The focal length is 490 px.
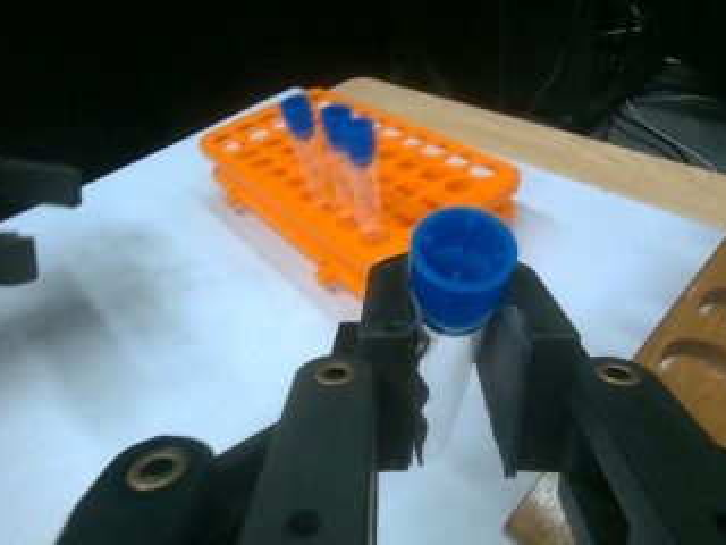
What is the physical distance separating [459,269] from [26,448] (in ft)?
0.950

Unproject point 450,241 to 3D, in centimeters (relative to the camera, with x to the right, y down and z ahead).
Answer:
(1.4, -0.5, 7.7)

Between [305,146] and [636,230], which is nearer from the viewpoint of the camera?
[305,146]

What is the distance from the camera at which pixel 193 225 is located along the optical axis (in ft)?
1.342

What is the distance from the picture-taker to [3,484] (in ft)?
0.850

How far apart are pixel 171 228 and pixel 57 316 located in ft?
0.344

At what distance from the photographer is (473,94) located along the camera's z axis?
5.115 ft

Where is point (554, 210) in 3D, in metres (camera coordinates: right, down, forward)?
(0.136, -0.044, 0.341)

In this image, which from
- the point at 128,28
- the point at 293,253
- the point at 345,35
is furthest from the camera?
the point at 345,35

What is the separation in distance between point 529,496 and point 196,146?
490mm

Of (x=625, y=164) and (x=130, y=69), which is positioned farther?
(x=130, y=69)

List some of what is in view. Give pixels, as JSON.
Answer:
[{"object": "tube", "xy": [461, 273]}]

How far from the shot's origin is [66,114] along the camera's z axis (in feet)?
2.902

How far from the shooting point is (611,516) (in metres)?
0.063

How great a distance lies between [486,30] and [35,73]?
3.717 ft

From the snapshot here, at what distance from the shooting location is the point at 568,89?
57.44 inches

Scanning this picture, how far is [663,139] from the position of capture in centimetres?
149.3

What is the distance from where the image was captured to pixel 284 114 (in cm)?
25.4
